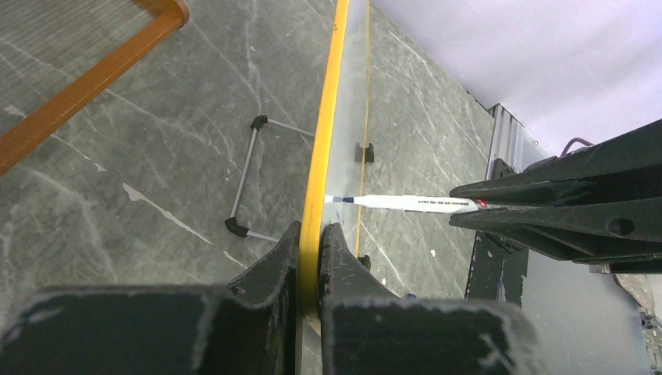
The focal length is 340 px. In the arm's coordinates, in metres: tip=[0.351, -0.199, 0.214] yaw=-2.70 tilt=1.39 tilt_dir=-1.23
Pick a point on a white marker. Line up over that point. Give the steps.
White marker: pixel (439, 205)
Going straight down, the gripper lands at: (316, 229)
Error right in the image ≈ 0.080 m
Error up in the image ≈ 0.031 m
Image right, in the arm's axes = (cos(yaw), sin(yaw)) = (cos(-2.70), sin(-2.70)) = (-0.904, -0.427)
Image up, in the arm's axes = (-sin(yaw), cos(yaw)) = (0.427, -0.904)
Move = error right × image right + error up × image up = 0.080 × (-0.904, -0.427) + 0.031 × (0.427, -0.904) = (-0.059, -0.062) m
New position = tip + move = (0.351, -0.199) + (-0.059, -0.062) = (0.292, -0.261) m
Length of the move = √((-0.059)² + (-0.062)²) = 0.086 m
Lined up before moving (within 0.02 m)? 0.086 ≥ 0.02, so no
